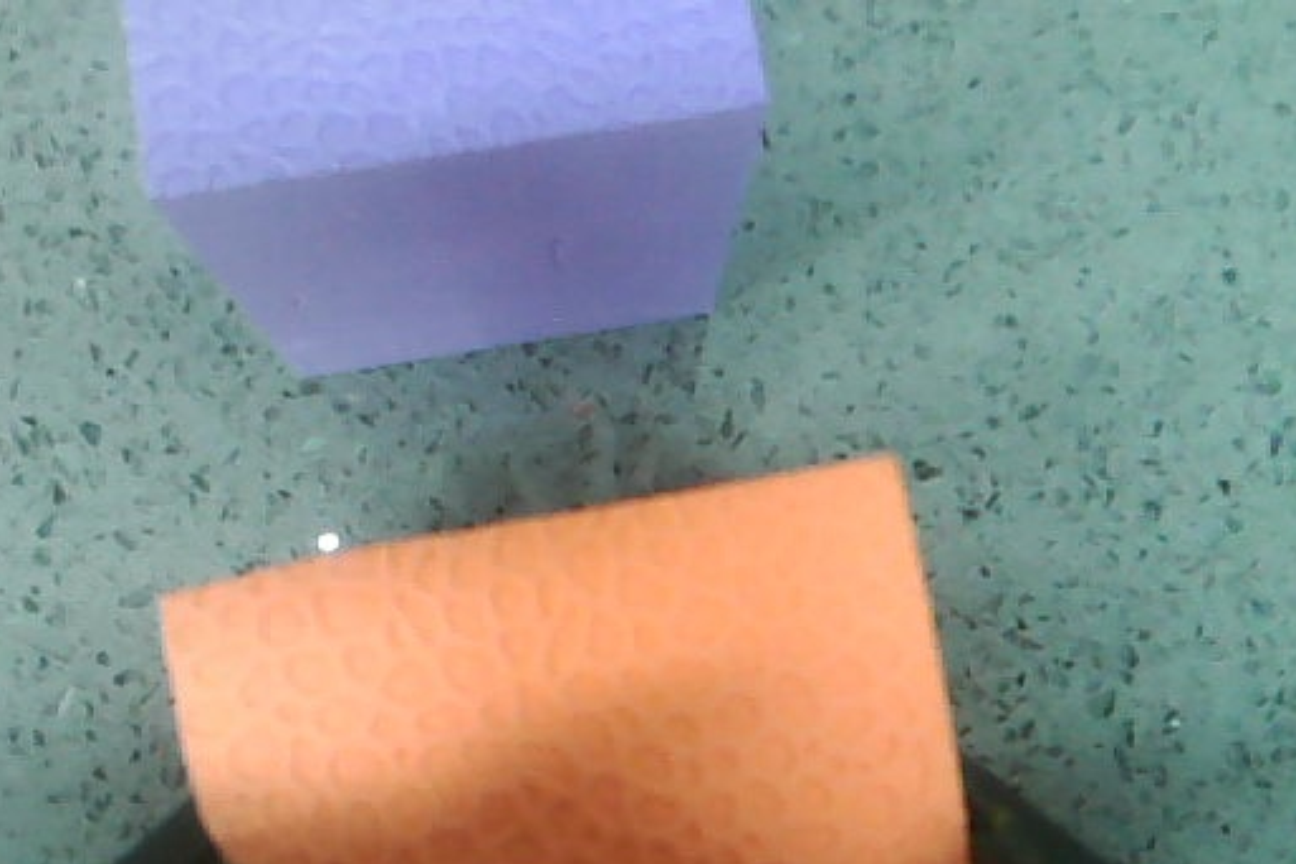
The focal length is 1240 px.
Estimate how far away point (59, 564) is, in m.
0.173
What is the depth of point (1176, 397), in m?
0.174
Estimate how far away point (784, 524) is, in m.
0.100
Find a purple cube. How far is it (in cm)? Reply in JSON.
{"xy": [410, 178], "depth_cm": 12.1}
